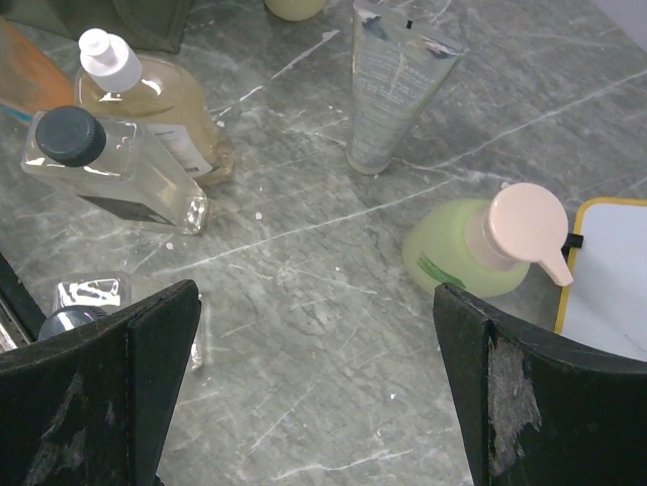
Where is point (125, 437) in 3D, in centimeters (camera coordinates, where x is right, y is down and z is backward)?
(-4.9, 4.7, -9.3)

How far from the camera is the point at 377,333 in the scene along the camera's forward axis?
394 mm

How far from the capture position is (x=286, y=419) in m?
0.375

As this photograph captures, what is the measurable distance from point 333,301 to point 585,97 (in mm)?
375

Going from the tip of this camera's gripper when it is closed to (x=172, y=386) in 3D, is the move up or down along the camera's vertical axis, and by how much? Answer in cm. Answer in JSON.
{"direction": "down", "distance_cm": 2.8}

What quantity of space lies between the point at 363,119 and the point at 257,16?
236mm

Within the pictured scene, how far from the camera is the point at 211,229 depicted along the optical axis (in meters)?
0.409

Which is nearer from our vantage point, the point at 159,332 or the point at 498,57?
the point at 159,332

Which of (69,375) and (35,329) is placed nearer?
(69,375)

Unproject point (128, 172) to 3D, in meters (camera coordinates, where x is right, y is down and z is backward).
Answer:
(-0.129, -0.043, -0.252)

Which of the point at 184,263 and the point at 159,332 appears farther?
the point at 184,263

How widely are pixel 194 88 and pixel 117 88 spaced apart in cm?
5.5

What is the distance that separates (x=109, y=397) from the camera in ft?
0.282

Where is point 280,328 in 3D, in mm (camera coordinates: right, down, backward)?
(-50, 87, -392)

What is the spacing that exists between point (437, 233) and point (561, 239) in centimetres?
9.0

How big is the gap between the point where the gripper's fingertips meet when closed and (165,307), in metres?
0.057

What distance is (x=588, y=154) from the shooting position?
17.43 inches

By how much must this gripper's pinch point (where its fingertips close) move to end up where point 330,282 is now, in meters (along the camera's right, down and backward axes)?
(0.002, 0.026, -0.253)

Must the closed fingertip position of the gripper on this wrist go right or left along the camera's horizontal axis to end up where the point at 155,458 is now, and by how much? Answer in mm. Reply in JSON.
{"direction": "left", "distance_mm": 46}

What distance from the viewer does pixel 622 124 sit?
0.452 m

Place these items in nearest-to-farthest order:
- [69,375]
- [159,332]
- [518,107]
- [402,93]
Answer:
[69,375], [159,332], [402,93], [518,107]

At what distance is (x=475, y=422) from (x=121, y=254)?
386mm

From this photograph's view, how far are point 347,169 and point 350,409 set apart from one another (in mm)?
242

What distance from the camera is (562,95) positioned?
0.456m

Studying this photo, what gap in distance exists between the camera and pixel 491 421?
9.9cm

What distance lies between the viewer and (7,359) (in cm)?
7.1

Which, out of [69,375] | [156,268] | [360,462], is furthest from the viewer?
[156,268]
